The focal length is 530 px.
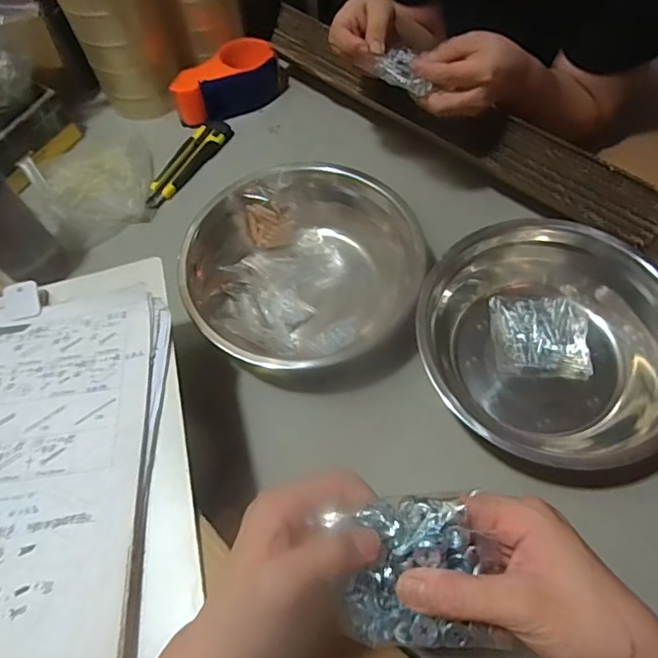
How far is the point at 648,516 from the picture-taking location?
49.5 centimetres

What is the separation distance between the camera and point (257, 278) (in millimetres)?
615

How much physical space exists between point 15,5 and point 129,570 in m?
0.612

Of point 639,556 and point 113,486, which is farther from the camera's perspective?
point 639,556

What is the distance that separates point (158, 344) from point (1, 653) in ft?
0.731

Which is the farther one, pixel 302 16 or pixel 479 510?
pixel 302 16

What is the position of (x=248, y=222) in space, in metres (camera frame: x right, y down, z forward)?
(-0.093, -0.124, 0.612)

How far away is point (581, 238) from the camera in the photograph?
1.778 ft

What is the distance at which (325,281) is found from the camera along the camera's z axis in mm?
603

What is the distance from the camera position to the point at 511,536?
0.288 metres

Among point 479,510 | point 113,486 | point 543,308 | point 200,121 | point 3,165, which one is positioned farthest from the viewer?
point 200,121

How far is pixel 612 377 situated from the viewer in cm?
53.6

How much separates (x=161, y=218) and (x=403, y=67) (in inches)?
13.47

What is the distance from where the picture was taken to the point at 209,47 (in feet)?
2.447

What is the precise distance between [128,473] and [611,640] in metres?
0.305

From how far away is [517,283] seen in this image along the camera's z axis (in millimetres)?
574

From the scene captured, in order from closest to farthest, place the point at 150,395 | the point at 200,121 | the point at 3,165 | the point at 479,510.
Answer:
1. the point at 479,510
2. the point at 150,395
3. the point at 3,165
4. the point at 200,121

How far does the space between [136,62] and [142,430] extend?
50.7 cm

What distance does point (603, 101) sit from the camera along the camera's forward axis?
661 millimetres

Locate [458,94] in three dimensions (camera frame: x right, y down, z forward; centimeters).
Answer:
(12.6, -22.9, 51.5)

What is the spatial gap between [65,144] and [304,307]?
0.420 metres

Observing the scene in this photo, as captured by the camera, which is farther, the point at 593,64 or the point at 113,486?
the point at 593,64

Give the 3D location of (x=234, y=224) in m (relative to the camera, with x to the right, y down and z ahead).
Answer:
(-0.108, -0.119, 0.604)
